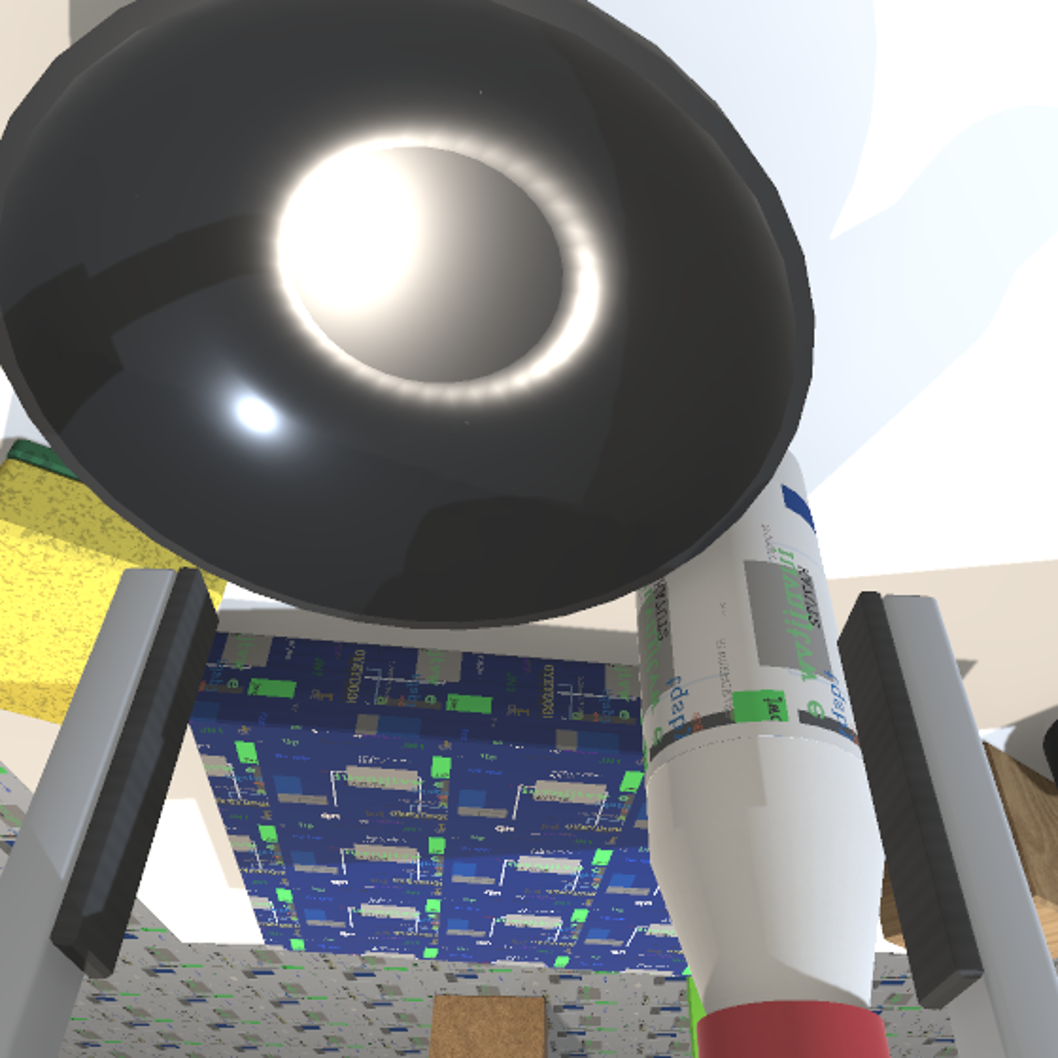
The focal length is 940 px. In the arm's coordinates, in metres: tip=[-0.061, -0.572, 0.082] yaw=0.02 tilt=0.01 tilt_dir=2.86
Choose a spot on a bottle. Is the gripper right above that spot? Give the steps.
Bottle: pixel (762, 790)
Spot straight below the gripper: (545, 198)
Offset right in the image ≈ 0.041 m
Offset up in the image ≈ -0.059 m
Image right, in the arm's axes = (cos(yaw), sin(yaw)) = (cos(0.02), sin(0.02)) = (1.000, 0.020)
Image up, in the arm's axes = (-sin(yaw), cos(yaw)) = (-0.020, 1.000)
Move = offset right × image right + offset up × image up = 0.041 × (1.000, 0.020) + (-0.059) × (-0.020, 1.000) = (0.042, -0.058) m
Goal = tip + move = (-0.061, -0.572) + (0.042, -0.058) = (-0.019, -0.630) m
Length of the move = √(0.042² + (-0.058)²) = 0.072 m
Lined up (within 0.02 m)? 0.072 ≥ 0.02, so no
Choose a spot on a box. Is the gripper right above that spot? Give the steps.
Box: pixel (435, 803)
Spot straight below the gripper: (545, 198)
Offset right in the image ≈ -0.028 m
Offset up in the image ≈ -0.196 m
Image right, in the arm's axes = (cos(yaw), sin(yaw)) = (cos(0.02), sin(0.02)) = (1.000, 0.020)
Image up, in the arm's axes = (-sin(yaw), cos(yaw)) = (-0.020, 1.000)
Move = offset right × image right + offset up × image up = -0.028 × (1.000, 0.020) + (-0.196) × (-0.020, 1.000) = (-0.024, -0.197) m
Goal = tip + move = (-0.061, -0.572) + (-0.024, -0.197) = (-0.085, -0.769) m
Length of the move = √((-0.024)² + (-0.197)²) = 0.198 m
Lined up (within 0.02 m)? 0.198 ≥ 0.02, so no
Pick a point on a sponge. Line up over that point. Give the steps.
Sponge: pixel (59, 577)
Spot straight below the gripper: (545, 198)
Offset right in the image ≈ -0.113 m
Offset up in the image ≈ -0.089 m
Image right, in the arm's axes = (cos(yaw), sin(yaw)) = (cos(0.02), sin(0.02)) = (1.000, 0.020)
Image up, in the arm's axes = (-sin(yaw), cos(yaw)) = (-0.020, 1.000)
Move = offset right × image right + offset up × image up = -0.113 × (1.000, 0.020) + (-0.089) × (-0.020, 1.000) = (-0.111, -0.091) m
Goal = tip + move = (-0.061, -0.572) + (-0.111, -0.091) = (-0.172, -0.663) m
Length of the move = √((-0.111)² + (-0.091)²) = 0.144 m
Already lined up (within 0.02 m)? 0.144 ≥ 0.02, so no
